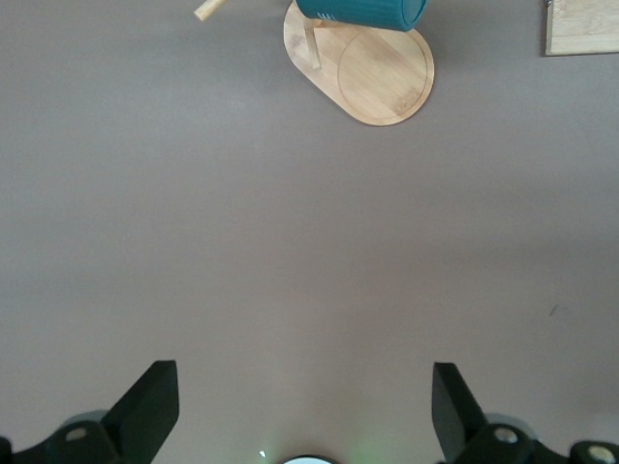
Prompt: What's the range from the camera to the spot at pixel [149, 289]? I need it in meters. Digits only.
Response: 0.687

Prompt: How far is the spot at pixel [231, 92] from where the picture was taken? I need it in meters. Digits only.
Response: 0.608

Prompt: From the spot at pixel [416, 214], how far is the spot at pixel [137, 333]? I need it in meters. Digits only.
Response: 0.478

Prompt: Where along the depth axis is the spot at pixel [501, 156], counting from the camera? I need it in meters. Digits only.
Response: 0.582

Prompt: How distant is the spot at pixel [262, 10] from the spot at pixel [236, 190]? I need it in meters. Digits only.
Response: 0.249

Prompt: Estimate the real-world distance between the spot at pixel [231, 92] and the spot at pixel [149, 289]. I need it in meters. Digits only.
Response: 0.328

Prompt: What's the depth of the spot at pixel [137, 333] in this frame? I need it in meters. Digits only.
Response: 0.706

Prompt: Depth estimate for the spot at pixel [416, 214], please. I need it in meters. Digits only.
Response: 0.613

